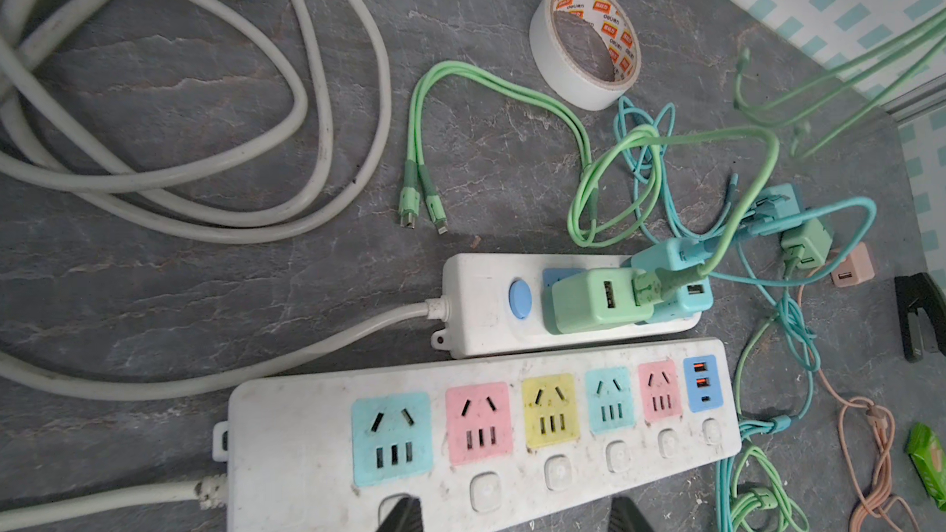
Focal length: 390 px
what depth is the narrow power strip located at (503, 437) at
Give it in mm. 194 mm
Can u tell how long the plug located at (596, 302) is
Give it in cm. 4.1 cm
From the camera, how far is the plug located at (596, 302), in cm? 18.2 cm
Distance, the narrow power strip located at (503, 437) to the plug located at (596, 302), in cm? 7.8 cm
